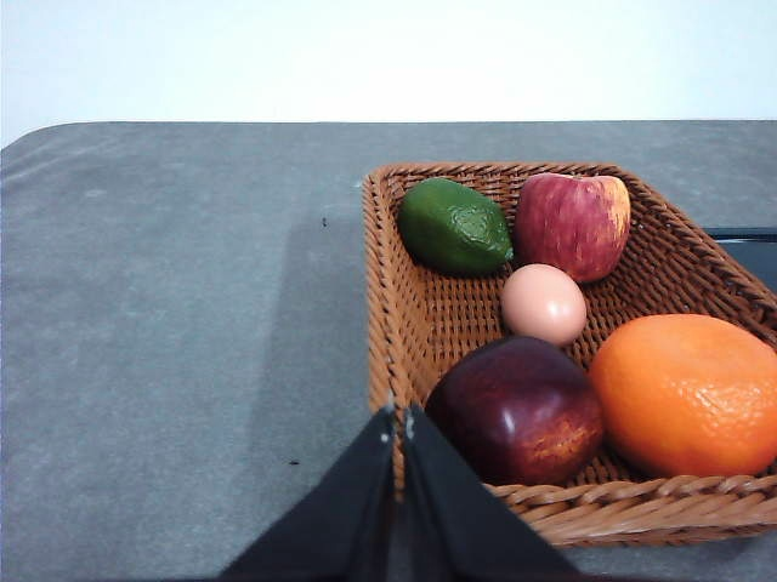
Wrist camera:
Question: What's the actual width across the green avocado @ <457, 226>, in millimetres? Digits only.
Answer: 58

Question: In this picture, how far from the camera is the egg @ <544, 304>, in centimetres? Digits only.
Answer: 29

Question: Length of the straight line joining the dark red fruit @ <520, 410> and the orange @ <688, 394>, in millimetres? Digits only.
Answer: 65

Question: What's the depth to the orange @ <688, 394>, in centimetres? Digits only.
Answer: 21

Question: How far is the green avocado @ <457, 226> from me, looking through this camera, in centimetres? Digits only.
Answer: 34

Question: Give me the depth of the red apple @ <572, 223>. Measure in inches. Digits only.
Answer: 13

